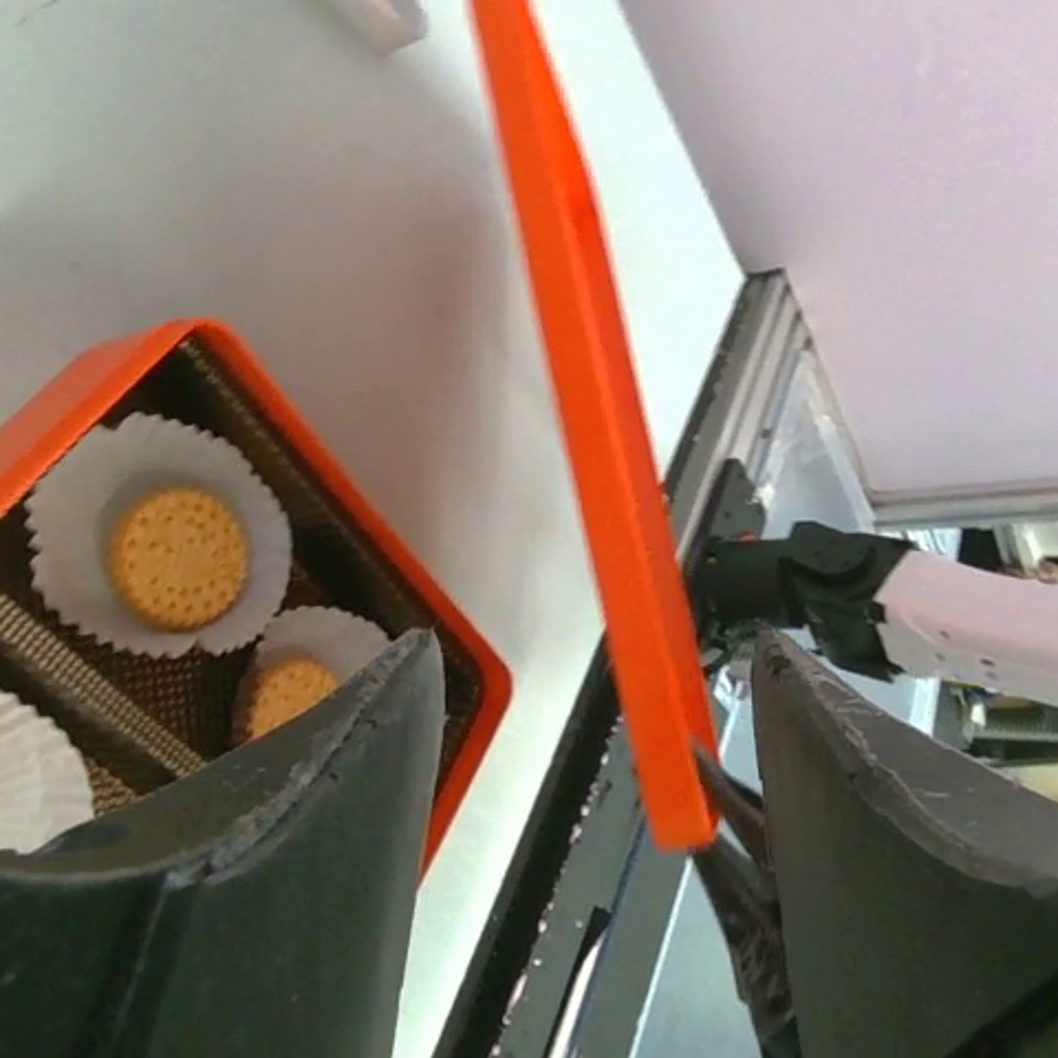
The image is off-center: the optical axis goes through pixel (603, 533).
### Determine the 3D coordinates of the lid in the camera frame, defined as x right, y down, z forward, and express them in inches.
(-0.5, -3.5, 11.4)

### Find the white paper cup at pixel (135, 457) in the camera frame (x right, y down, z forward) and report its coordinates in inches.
(-6.1, -1.0, 12.3)

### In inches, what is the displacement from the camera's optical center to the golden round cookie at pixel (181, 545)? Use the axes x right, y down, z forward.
(-5.7, 0.2, 12.8)

